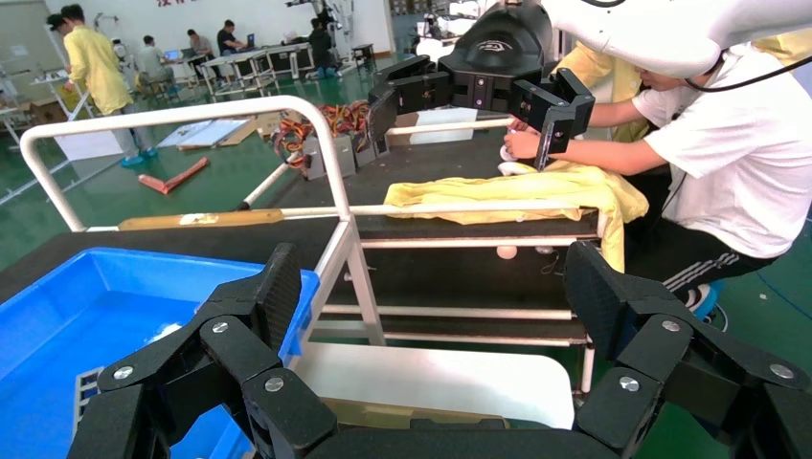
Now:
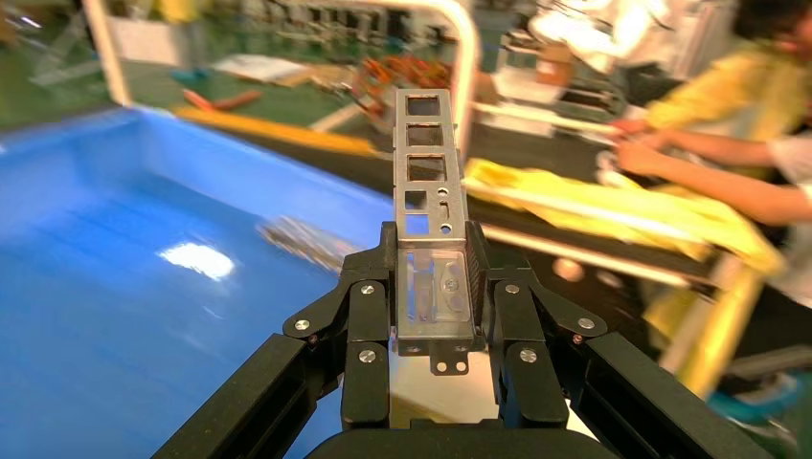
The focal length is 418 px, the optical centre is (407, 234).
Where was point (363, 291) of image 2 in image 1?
moved
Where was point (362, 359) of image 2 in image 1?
on the gripper
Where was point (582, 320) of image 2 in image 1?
on the gripper
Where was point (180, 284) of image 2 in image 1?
hidden
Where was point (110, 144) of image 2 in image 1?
[78, 285]
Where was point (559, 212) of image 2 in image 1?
[465, 212]
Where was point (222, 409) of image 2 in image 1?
on the gripper
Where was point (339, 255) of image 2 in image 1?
hidden
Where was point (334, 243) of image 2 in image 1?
hidden
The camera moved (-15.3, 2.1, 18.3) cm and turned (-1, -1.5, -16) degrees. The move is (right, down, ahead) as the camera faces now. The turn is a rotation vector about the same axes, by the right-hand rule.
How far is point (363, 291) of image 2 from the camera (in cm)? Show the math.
Match in image 1: it moved, so can't triangulate
Estimated depth ~ 12.1 cm
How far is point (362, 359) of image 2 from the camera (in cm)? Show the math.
Match in image 1: it moves with the camera, so can't triangulate
Estimated depth ~ 9.5 cm
